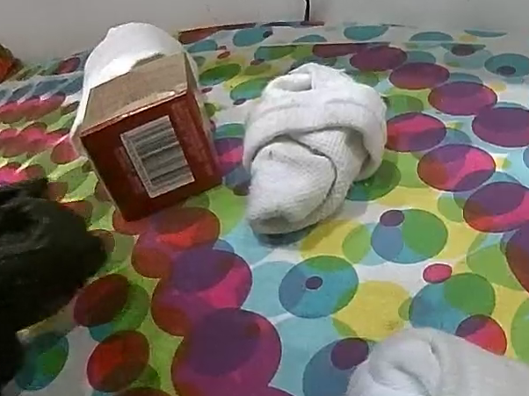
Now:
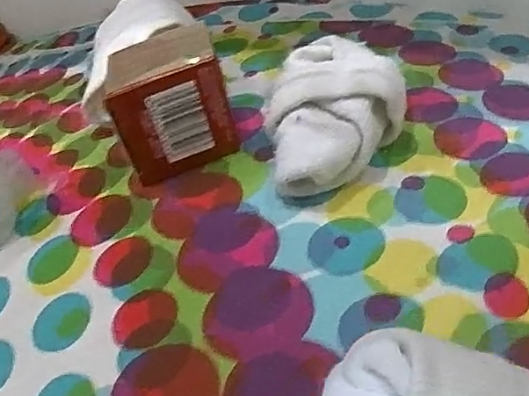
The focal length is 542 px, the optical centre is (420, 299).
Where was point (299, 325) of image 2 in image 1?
[265, 371]
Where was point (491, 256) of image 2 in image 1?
[467, 298]
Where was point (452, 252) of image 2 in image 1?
[427, 293]
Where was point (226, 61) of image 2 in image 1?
[216, 89]
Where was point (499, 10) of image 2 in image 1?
[498, 28]
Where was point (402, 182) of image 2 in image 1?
[381, 217]
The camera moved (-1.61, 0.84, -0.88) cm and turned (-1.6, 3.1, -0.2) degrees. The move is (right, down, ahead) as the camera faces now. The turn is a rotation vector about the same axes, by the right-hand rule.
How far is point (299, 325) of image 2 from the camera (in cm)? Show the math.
Match in image 1: (265, 371)
Lens distortion: too large to triangulate
Depth by eye ≈ 14.9 cm
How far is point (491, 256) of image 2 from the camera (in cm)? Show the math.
Match in image 1: (467, 298)
Lens distortion: small
With the camera's turn undone = (467, 298) rotated by (1.6, -3.1, 0.2) degrees = (438, 283)
Shift in x = 438 - 491 = -53 px
Pixels from centre = 438 - 420 = 18 px
Depth = (focal length · move right - pixels from centre · move ahead) / shift = (542 · (-1.61) - 18 · (-0.88)) / (-53) = (-872.62 - (-15.84)) / (-53) = -856.78 / (-53) = 16.2 cm
